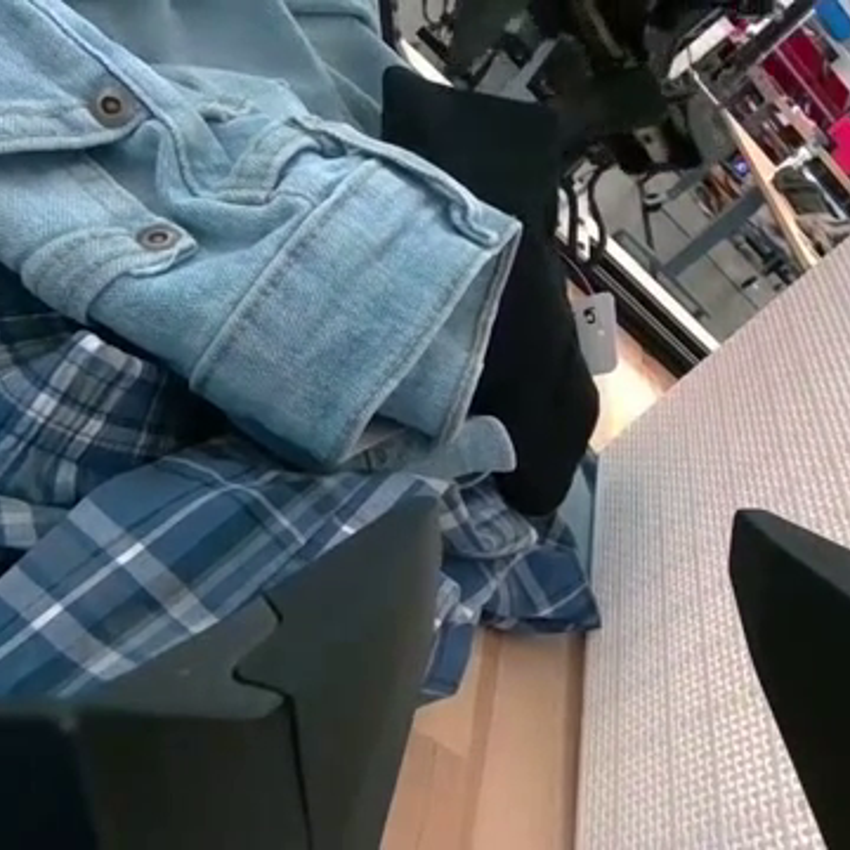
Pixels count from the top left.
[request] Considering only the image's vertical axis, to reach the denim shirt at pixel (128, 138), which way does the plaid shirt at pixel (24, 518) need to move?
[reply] Up
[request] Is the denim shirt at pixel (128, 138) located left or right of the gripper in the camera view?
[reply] Left
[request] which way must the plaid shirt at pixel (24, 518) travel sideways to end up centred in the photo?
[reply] Right
